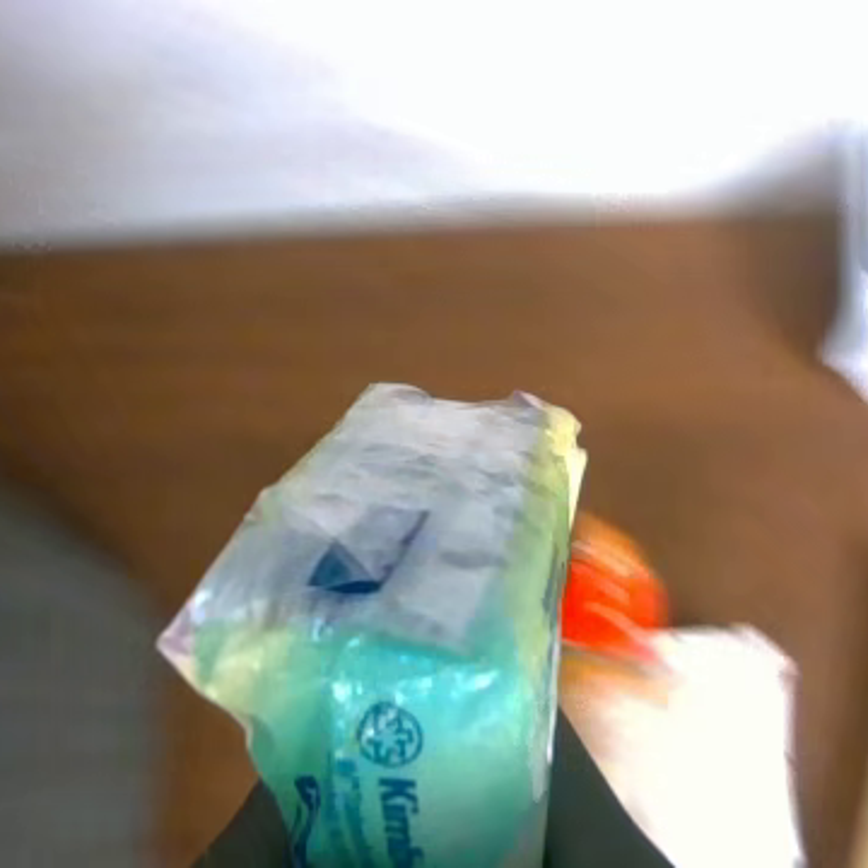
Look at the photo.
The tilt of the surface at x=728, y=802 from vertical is 74°.
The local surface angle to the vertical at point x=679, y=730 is 80°.
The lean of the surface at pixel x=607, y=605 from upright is 49°.
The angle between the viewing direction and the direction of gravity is 19°.
